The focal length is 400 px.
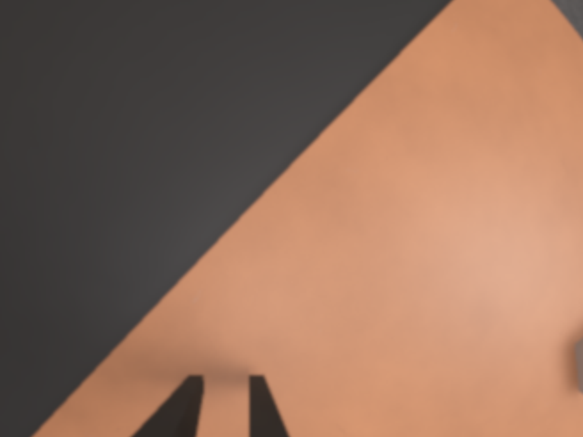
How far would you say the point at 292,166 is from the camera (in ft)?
0.505

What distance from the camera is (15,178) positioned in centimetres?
14.4

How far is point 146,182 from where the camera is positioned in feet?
0.493

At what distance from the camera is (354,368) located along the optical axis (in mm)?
157

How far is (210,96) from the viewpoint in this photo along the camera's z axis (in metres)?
0.153

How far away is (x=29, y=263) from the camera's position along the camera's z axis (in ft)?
0.476

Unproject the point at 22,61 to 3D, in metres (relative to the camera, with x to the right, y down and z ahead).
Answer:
(-0.120, -0.074, 0.143)

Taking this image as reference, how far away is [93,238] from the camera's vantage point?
0.148 meters

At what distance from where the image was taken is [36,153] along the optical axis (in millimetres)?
145

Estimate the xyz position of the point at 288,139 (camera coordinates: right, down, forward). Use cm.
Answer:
(-0.1, -3.1, 15.6)

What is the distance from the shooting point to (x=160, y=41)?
150mm
